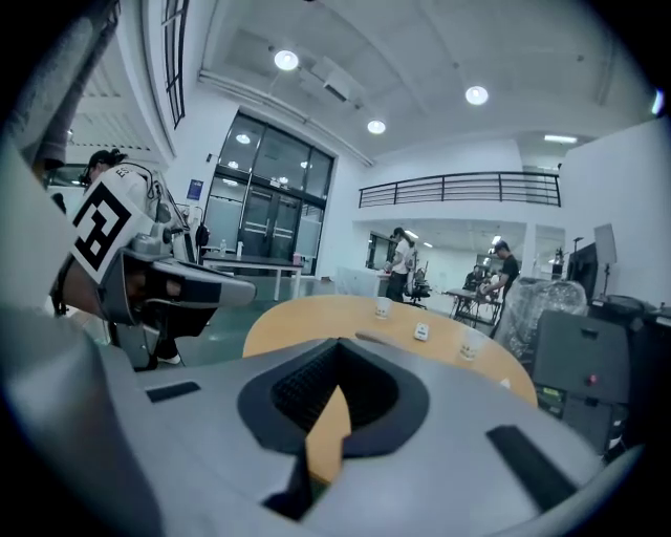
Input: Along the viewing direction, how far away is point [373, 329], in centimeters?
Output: 56.3 cm
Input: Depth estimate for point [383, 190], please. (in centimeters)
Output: 483.8 cm
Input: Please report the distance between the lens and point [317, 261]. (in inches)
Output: 204.1 in
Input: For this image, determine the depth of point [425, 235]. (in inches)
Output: 192.4 in
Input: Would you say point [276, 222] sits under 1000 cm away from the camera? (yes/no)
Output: yes
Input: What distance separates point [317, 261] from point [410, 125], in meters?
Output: 4.945 m
